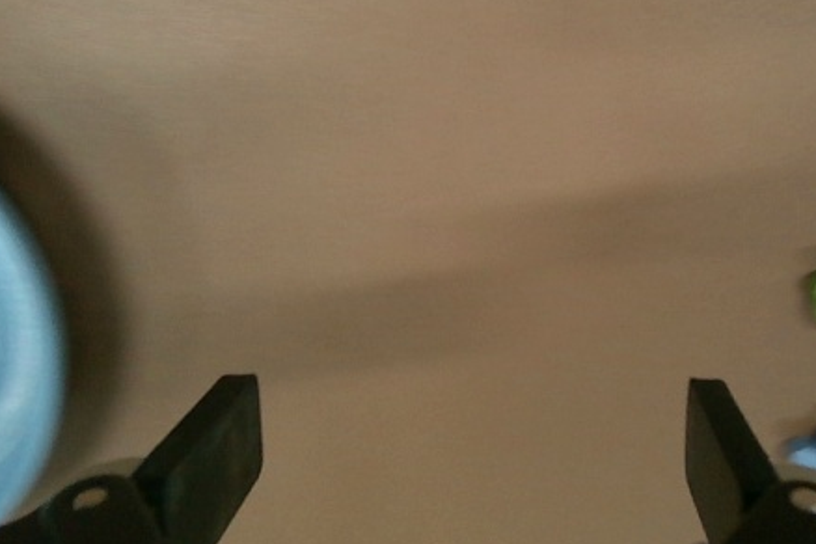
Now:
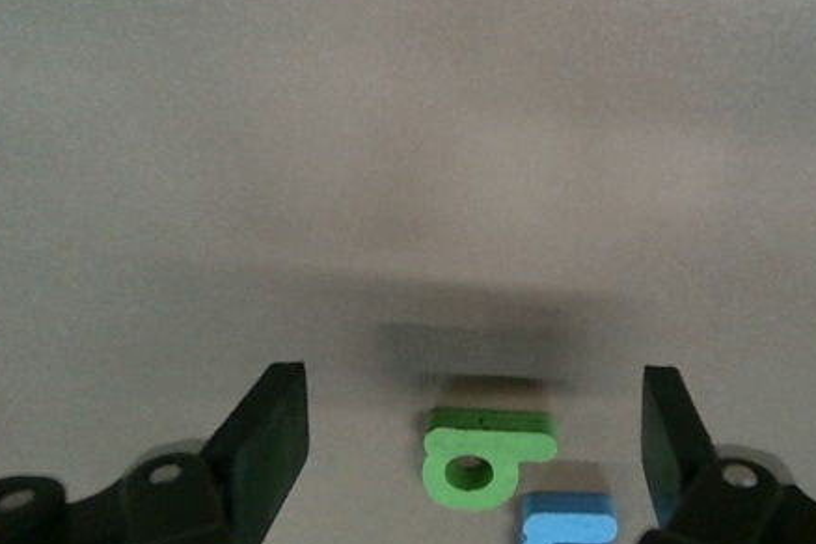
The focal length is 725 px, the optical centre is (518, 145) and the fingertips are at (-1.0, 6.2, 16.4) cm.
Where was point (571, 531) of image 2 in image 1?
out of view
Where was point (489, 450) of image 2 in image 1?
out of view
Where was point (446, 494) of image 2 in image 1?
out of view
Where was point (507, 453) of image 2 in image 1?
out of view
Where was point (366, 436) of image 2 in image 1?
[760, 308]
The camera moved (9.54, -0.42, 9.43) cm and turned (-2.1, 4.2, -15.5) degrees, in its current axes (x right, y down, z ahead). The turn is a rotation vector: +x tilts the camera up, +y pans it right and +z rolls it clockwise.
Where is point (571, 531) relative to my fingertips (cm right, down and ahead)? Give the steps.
Same point in image 1: out of view, so can't triangulate
Estimated depth ≈ 18.2 cm
Right of the camera = (x - centre x) × depth / focal length = (571 - 518) × 18.2 / 725 = 1.3 cm
Down from the camera = (y - centre y) × depth / focal length = (531 - 145) × 18.2 / 725 = 9.7 cm
From the fingertips = (right, down, depth) - fingertips = (1.3, 9.7, 18.2) - (-1.0, 6.2, 16.4) = (2.3, 3.5, 1.8) cm
Is that point where the fingertips would close? no
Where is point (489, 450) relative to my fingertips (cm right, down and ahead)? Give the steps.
Same point in image 1: out of view, so can't triangulate
Estimated depth ≈ 17.5 cm
Right of the camera = (x - centre x) × depth / focal length = (489 - 518) × 17.5 / 725 = -0.7 cm
Down from the camera = (y - centre y) × depth / focal length = (450 - 145) × 17.5 / 725 = 7.4 cm
From the fingertips = (right, down, depth) - fingertips = (-0.7, 7.4, 17.5) - (-1.0, 6.2, 16.4) = (0.3, 1.2, 1.1) cm
Is that point where the fingertips would close? maybe
